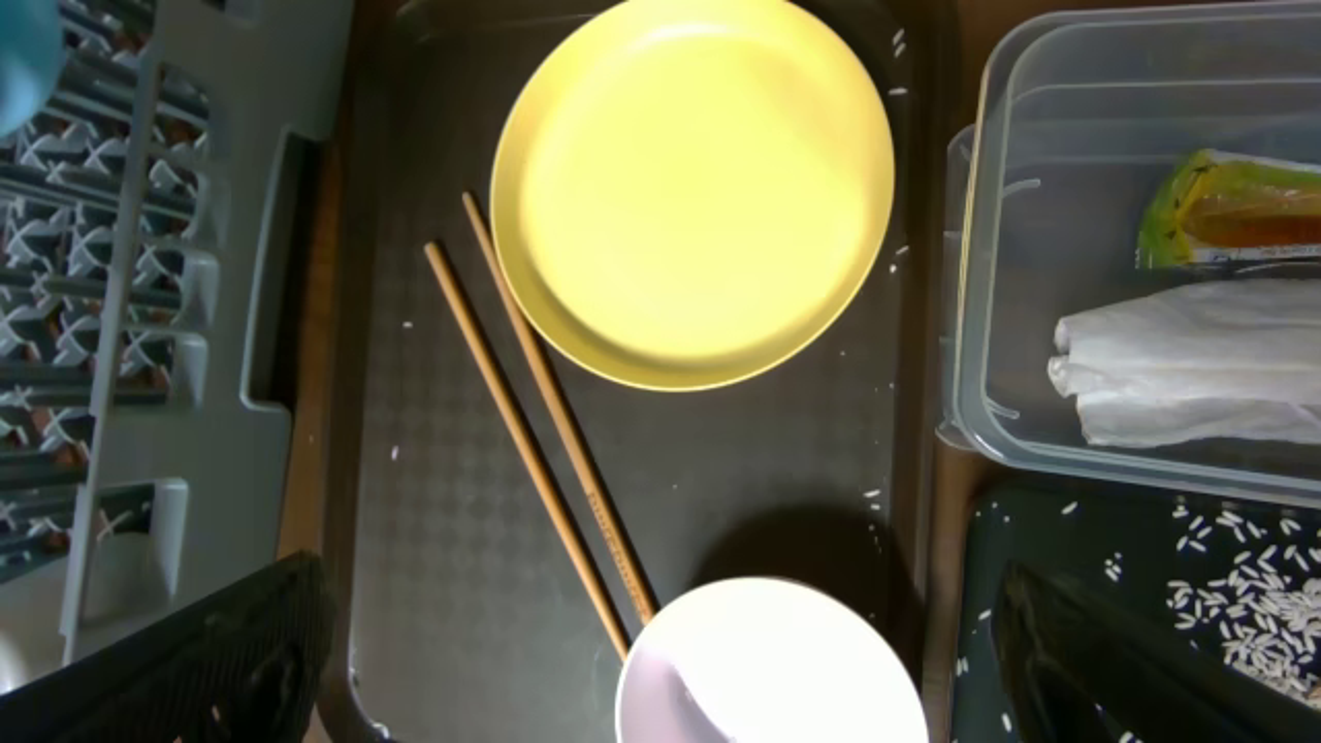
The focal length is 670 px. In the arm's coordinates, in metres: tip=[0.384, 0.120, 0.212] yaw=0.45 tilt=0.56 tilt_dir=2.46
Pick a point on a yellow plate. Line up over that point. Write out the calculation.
Yellow plate: pixel (694, 176)
Going straight down, the gripper lands at: (780, 479)
Offset right in the image ≈ -0.038 m
Offset up in the image ≈ 0.142 m
Image right, in the arm's axes = (cos(yaw), sin(yaw)) = (cos(0.45), sin(0.45)) = (0.900, 0.435)
Image up, in the arm's axes = (-sin(yaw), cos(yaw)) = (-0.435, 0.900)
Move = offset right · image right + offset up · image up = -0.038 · (0.900, 0.435) + 0.142 · (-0.435, 0.900) = (-0.096, 0.111) m
Goal = tip + move = (0.384, 0.120) + (-0.096, 0.111) = (0.288, 0.231) m
Length of the move = √((-0.096)² + 0.111²) = 0.147 m
Lined up to begin with (within 0.02 m)? 0.147 ≥ 0.02, so no
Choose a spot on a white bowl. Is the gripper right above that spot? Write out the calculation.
White bowl: pixel (758, 667)
Going straight down, the gripper lands at: (780, 479)
Offset right in the image ≈ -0.010 m
Offset up in the image ≈ -0.084 m
Image right, in the arm's axes = (cos(yaw), sin(yaw)) = (cos(0.45), sin(0.45)) = (0.900, 0.435)
Image up, in the arm's axes = (-sin(yaw), cos(yaw)) = (-0.435, 0.900)
Move = offset right · image right + offset up · image up = -0.010 · (0.900, 0.435) + (-0.084) · (-0.435, 0.900) = (0.028, -0.080) m
Goal = tip + move = (0.384, 0.120) + (0.028, -0.080) = (0.412, 0.040) m
Length of the move = √(0.028² + (-0.080)²) = 0.085 m
Lined up (within 0.02 m)? 0.085 ≥ 0.02, so no
